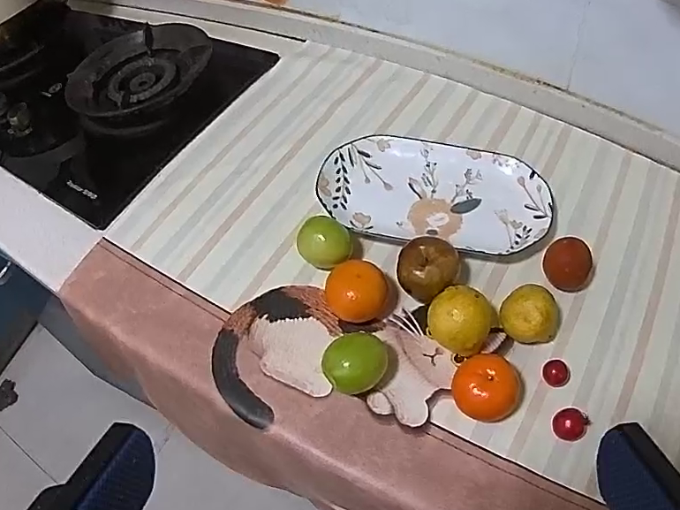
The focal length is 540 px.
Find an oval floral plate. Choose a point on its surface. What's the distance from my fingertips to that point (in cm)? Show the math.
Where the fingertips would meet: at (372, 410), depth ~ 13.1 cm
Oval floral plate: at (391, 188), depth ~ 65.1 cm
Ahead = object depth - fingertip depth = 65.1 - 13.1 = 52.0 cm
Right of the fingertips ~ 2.2 cm
Down from the fingertips ~ -13.1 cm
Distance = sqrt(ahead**2 + right**2 + down**2) = sqrt(52.0**2 + 2.2**2 + (-13.1)**2) = 53.7 cm
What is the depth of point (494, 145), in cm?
70.3
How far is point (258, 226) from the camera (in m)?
0.632
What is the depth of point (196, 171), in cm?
68.7
